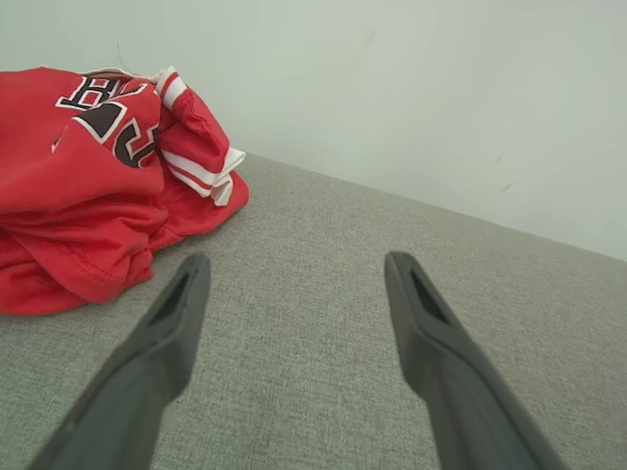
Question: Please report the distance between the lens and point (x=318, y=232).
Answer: 33.5 centimeters

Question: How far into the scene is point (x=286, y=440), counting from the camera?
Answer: 19.2 centimeters

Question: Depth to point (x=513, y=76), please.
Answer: 56.6 centimeters

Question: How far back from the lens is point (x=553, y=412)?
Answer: 24.9 centimeters

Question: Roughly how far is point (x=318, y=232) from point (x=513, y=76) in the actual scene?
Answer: 39.6 centimeters

